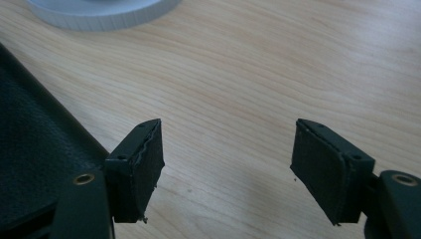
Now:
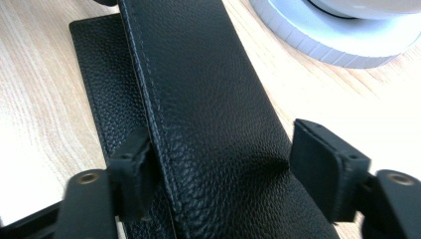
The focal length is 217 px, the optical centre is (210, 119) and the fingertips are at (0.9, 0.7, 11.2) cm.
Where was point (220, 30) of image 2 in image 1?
out of view
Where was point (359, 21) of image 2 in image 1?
out of view
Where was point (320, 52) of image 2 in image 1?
[96, 24]
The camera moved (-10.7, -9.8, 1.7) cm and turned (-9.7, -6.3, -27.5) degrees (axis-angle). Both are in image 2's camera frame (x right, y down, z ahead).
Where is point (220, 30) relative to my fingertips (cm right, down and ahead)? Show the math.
In image 1: out of view, so can't triangulate
Estimated depth ≈ 11.3 cm
Right of the camera = (x - centre x) · depth / focal length = (220 - 210) · 11.3 / 217 = 0.5 cm
Down from the camera = (y - centre y) · depth / focal length = (30 - 119) · 11.3 / 217 = -4.6 cm
From the fingertips = (right, down, depth) - fingertips = (0.5, -4.6, 11.3) - (0.9, 0.7, 11.2) = (-0.4, -5.3, 0.1) cm
Would the fingertips close on that exact spot? no
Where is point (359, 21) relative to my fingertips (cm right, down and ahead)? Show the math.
In image 1: out of view, so can't triangulate
Estimated depth ≈ 17.1 cm
Right of the camera ≈ 12.0 cm
Down from the camera ≈ -7.8 cm
From the fingertips = (right, down, depth) - fingertips = (12.0, -7.8, 17.1) - (0.9, 0.7, 11.2) = (11.1, -8.5, 5.9) cm
Would the fingertips close on that exact spot? no
